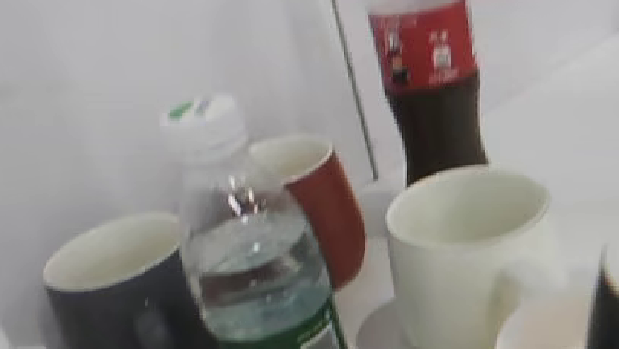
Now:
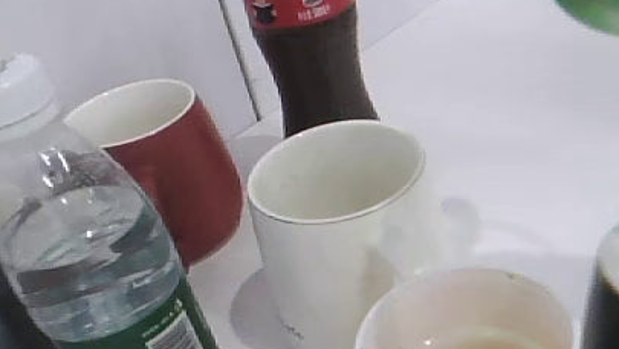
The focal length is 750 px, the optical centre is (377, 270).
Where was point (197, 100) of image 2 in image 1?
[334, 152]
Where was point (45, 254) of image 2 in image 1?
[223, 262]
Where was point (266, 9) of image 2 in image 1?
[401, 74]
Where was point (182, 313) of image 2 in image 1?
[329, 324]
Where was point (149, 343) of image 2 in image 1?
[301, 347]
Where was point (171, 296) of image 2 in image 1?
[322, 308]
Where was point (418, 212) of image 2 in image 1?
[541, 245]
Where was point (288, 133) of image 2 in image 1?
[412, 180]
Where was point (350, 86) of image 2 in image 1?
[471, 143]
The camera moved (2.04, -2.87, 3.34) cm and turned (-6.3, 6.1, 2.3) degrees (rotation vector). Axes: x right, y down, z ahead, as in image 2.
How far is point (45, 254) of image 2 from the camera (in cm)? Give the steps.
Match in image 1: (223, 262)
Lens distortion: small
Without the rotation = (223, 262) rotated by (6.3, -6.1, -2.3) degrees = (134, 186)
Shift in x = 134 - 45 = 89 px
Pixels from centre = 134 - 377 = -243 px
Depth = (focal length · move right - pixels from centre · move ahead) / shift = (750 · 2.04 - (-243) · 3.34) / 89 = (1530 - (-811.62)) / 89 = 2341.62 / 89 = 26.3 cm
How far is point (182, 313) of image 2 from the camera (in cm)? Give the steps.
Match in image 1: (329, 324)
Lens distortion: small
Without the rotation = (329, 324) rotated by (6.3, -6.1, -2.3) degrees = (249, 245)
Shift in y = 245 - 313 = -68 px
Pixels from centre = 245 - 270 = -25 px
Depth = (focal length · move down - pixels from centre · move ahead) / shift = (750 · (-2.87) - (-25) · 3.34) / (-68) = (-2152.5 - (-83.5)) / (-68) = -2069 / (-68) = 30.4 cm
